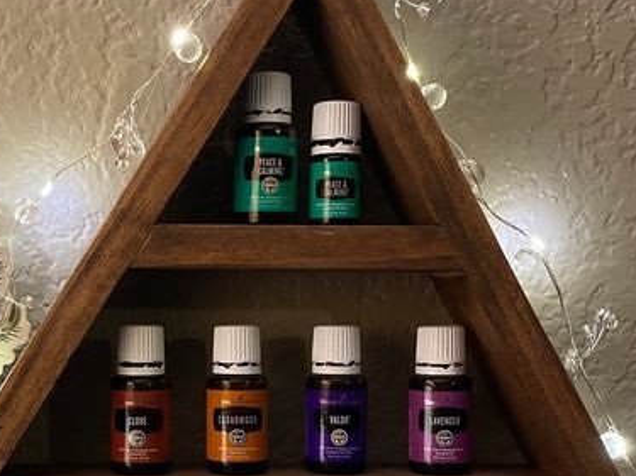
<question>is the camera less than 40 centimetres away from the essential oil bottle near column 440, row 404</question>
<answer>No</answer>
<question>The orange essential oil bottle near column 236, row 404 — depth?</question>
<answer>Approximately 65.7 centimetres</answer>
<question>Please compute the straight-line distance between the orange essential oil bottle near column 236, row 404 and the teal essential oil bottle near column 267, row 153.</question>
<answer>Approximately 11.6 centimetres</answer>
